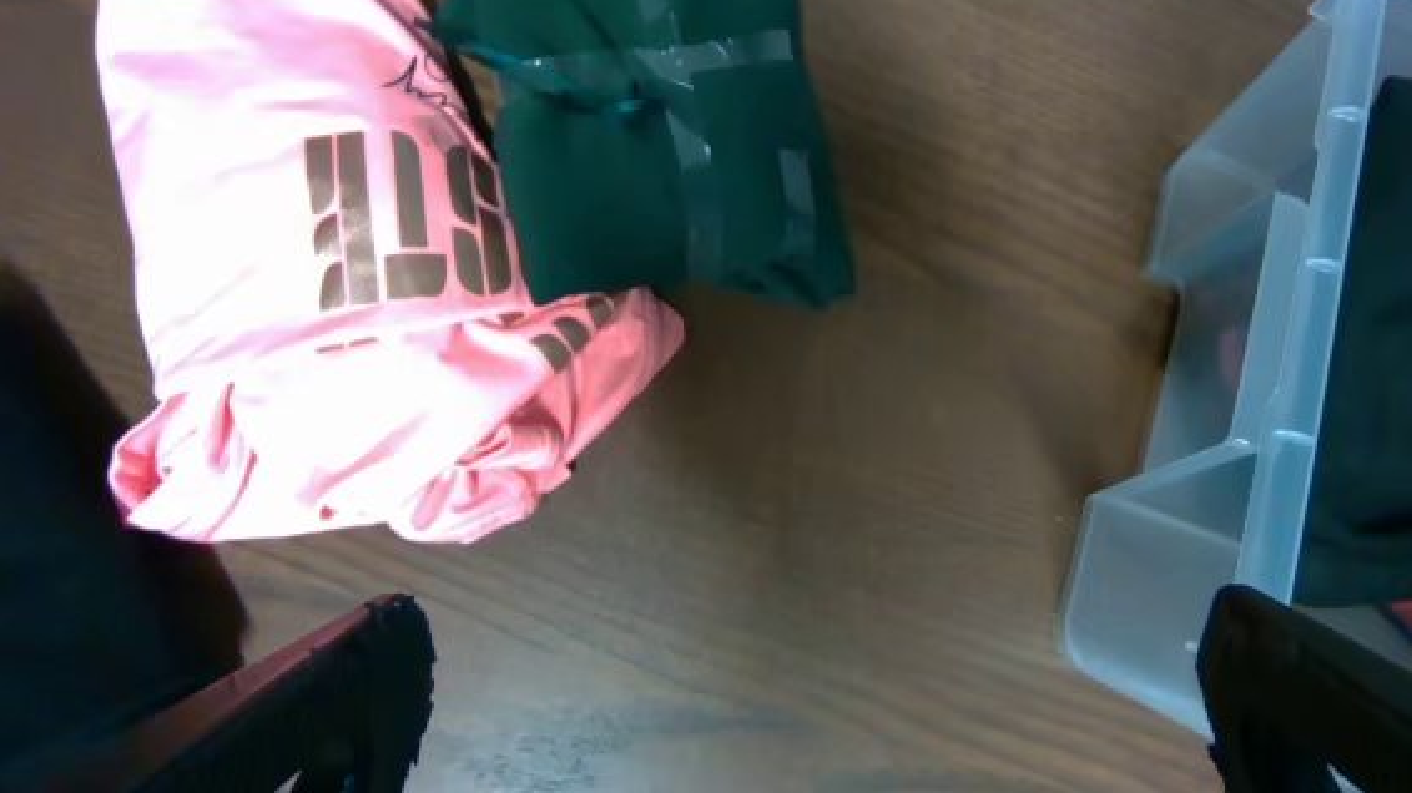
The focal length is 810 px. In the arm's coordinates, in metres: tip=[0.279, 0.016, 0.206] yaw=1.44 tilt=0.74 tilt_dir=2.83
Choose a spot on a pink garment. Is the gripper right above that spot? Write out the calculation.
Pink garment: at (380, 395)
Where the gripper would land: (698, 587)
Error right in the picture ≈ -0.107 m
Error up in the picture ≈ 0.060 m
Picture right, in the arm's axes = (cos(yaw), sin(yaw)) = (cos(1.44), sin(1.44)) = (0.130, 0.991)
Picture up, in the arm's axes = (-sin(yaw), cos(yaw)) = (-0.991, 0.130)
Move = error right × picture right + error up × picture up = -0.107 × (0.130, 0.991) + 0.060 × (-0.991, 0.130) = (-0.073, -0.098) m
New position = tip + move = (0.279, 0.016) + (-0.073, -0.098) = (0.206, -0.082) m
Distance to move = √((-0.073)² + (-0.098)²) = 0.122 m
Lined up (within 0.02 m)? 0.122 ≥ 0.02, so no
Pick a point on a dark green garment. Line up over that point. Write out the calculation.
Dark green garment: at (662, 153)
Where the gripper would land: (698, 587)
Error right in the picture ≈ -0.021 m
Error up in the picture ≈ 0.147 m
Picture right, in the arm's axes = (cos(yaw), sin(yaw)) = (cos(1.44), sin(1.44)) = (0.130, 0.991)
Picture up, in the arm's axes = (-sin(yaw), cos(yaw)) = (-0.991, 0.130)
Move = error right × picture right + error up × picture up = -0.021 × (0.130, 0.991) + 0.147 × (-0.991, 0.130) = (-0.148, -0.002) m
New position = tip + move = (0.279, 0.016) + (-0.148, -0.002) = (0.131, 0.014) m
Distance to move = √((-0.148)² + (-0.002)²) = 0.148 m
Already lined up (within 0.02 m)? 0.148 ≥ 0.02, so no
